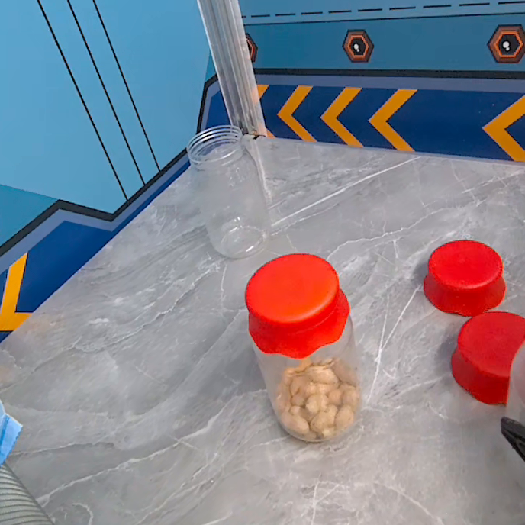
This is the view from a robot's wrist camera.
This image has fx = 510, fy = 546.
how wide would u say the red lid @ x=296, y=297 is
6.6 cm.
